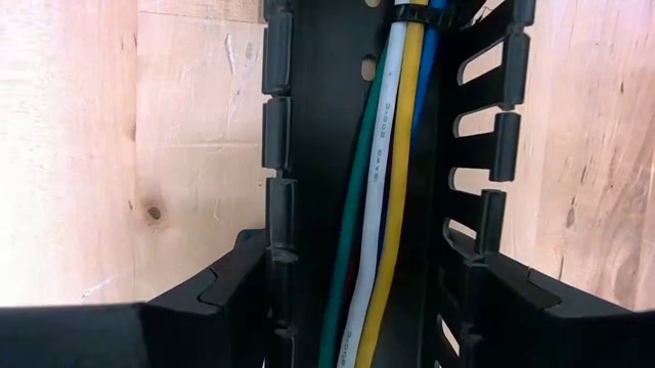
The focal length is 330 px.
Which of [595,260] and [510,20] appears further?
[595,260]

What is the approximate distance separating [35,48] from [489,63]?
0.12m

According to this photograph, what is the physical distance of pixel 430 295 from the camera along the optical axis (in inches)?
3.91

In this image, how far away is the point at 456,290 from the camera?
0.285ft

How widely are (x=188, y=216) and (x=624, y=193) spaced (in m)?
0.13

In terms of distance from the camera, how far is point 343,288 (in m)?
0.10

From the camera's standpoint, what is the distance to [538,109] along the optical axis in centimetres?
9.8

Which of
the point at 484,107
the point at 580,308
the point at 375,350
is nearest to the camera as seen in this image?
the point at 580,308

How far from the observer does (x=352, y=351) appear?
97 mm

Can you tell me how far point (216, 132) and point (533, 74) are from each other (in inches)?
3.65

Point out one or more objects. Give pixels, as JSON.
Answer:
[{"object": "black zip tie", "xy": [410, 15]}]

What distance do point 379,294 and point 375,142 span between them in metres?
0.04

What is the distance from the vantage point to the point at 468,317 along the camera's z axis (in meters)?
0.08

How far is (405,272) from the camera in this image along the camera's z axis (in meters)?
0.10

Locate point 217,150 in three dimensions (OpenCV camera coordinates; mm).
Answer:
(-30, -10, 88)

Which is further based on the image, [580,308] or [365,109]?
[365,109]

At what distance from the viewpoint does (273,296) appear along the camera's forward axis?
0.249 ft

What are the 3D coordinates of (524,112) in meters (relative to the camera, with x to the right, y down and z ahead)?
(0.058, -0.022, 0.098)
